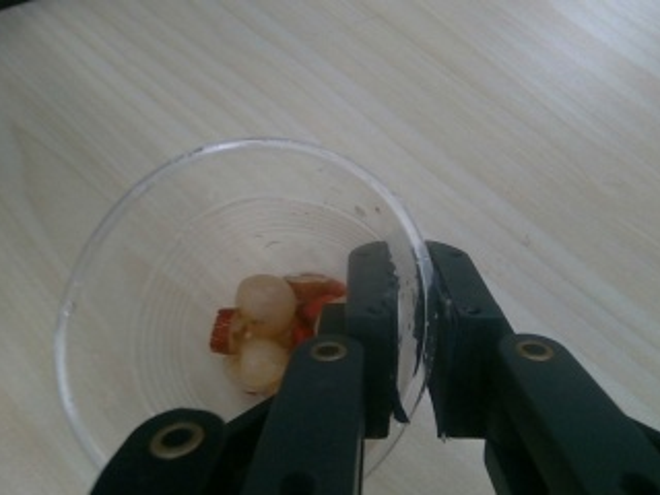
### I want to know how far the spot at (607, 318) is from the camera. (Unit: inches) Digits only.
7

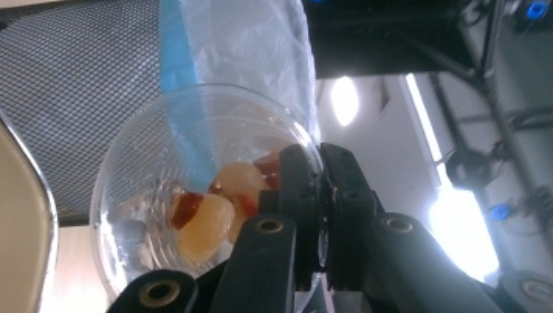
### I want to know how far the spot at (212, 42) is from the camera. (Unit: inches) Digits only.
7

